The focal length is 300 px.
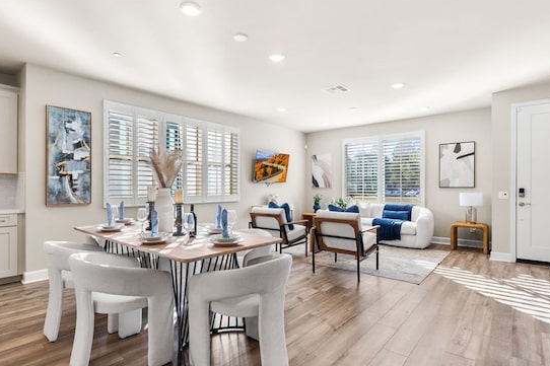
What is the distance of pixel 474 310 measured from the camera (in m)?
3.01

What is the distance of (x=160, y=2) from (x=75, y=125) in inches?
94.2

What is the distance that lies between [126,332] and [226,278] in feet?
4.00

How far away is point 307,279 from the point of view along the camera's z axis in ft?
12.8

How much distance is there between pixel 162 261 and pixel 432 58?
148 inches

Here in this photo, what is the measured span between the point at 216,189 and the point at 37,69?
10.7 ft

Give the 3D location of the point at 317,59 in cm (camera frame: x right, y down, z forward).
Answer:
(49, -148, 370)

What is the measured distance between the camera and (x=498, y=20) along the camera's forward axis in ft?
9.65

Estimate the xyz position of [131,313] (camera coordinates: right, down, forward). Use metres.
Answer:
(-1.16, 1.05, 2.31)

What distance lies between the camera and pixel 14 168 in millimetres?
3694

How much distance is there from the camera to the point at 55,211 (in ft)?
12.4

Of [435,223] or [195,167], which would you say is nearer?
[195,167]

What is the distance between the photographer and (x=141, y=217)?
9.23 ft

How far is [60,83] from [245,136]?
137 inches

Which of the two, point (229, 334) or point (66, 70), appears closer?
point (229, 334)

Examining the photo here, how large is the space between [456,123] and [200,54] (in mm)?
5590

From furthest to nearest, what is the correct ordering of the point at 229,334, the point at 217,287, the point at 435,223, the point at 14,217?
the point at 435,223 > the point at 14,217 > the point at 229,334 > the point at 217,287

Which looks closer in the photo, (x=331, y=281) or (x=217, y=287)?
(x=217, y=287)

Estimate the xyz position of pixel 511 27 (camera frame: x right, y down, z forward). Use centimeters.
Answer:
(224, -147, 308)

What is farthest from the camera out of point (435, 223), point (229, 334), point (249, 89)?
point (435, 223)

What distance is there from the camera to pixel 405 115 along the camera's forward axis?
6695mm

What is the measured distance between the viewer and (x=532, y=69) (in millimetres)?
4199

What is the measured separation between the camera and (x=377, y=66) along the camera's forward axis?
13.0 feet
